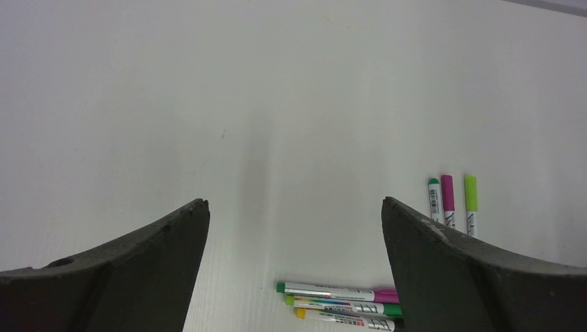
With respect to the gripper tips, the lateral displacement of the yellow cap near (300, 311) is 0.004m right.
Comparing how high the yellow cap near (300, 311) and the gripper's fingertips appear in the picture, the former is lower.
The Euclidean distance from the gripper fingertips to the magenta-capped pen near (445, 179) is 0.260m.
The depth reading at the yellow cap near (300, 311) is 0.289m.
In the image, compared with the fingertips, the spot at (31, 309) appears lower.
